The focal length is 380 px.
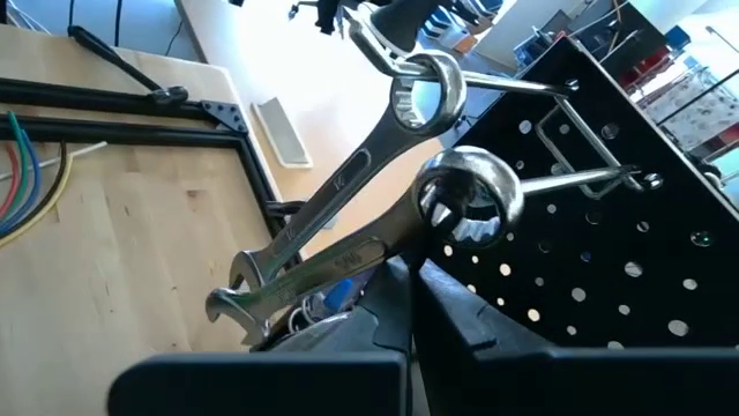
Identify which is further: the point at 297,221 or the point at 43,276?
the point at 43,276

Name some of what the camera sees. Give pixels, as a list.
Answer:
- silver wrench (381, 237)

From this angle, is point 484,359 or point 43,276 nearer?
point 484,359

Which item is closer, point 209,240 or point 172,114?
point 209,240

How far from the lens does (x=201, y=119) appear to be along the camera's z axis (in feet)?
1.874

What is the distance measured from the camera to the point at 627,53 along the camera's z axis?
2.503 m

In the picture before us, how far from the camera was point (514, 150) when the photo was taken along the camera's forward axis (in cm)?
17.8

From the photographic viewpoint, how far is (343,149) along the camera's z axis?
884 millimetres

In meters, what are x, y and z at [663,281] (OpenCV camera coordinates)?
(0.111, 0.028, 0.143)

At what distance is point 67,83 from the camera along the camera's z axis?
0.473 meters

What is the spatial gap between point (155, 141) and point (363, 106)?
0.644 metres

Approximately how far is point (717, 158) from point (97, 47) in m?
3.882

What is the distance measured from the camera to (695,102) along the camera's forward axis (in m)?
3.006

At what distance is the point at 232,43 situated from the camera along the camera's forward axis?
0.884m

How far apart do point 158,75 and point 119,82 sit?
68 millimetres

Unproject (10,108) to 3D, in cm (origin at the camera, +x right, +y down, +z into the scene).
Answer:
(-41.0, -11.4, 41.6)

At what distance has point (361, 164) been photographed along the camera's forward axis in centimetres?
11.7

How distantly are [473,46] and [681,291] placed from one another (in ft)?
15.843
